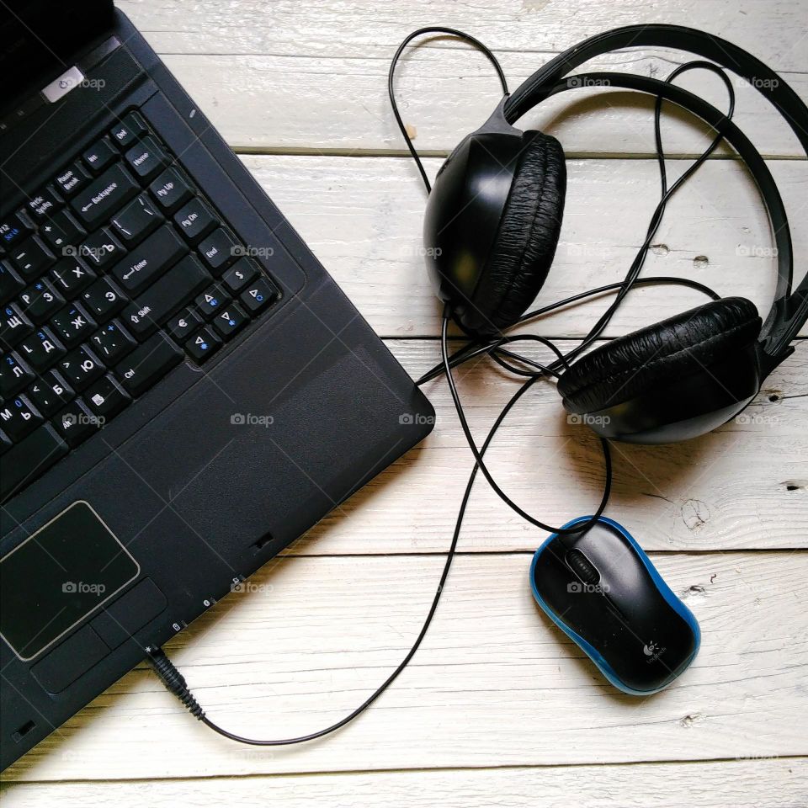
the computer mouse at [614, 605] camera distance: 22.0 inches
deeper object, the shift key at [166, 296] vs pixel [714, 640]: Pixel [714, 640]
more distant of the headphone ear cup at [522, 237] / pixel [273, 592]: Pixel [273, 592]
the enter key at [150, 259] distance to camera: 19.0 inches
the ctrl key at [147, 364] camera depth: 19.3 inches
